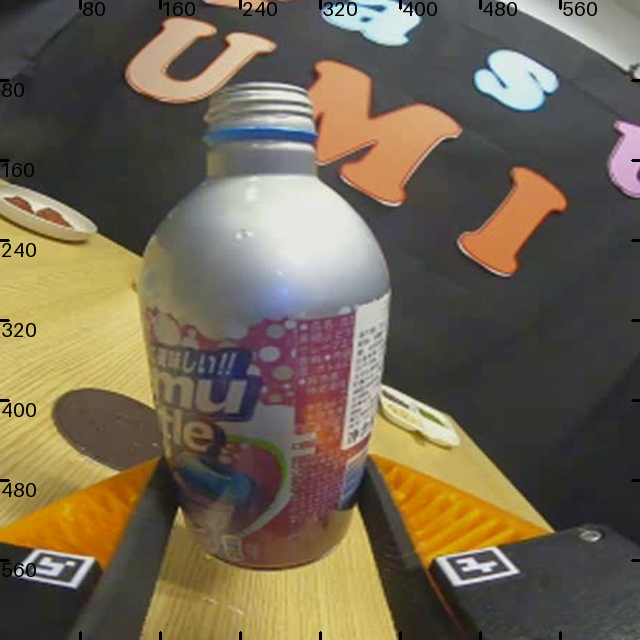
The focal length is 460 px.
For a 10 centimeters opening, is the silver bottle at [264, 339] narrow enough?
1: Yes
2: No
1
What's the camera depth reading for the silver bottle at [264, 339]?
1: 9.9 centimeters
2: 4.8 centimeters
1
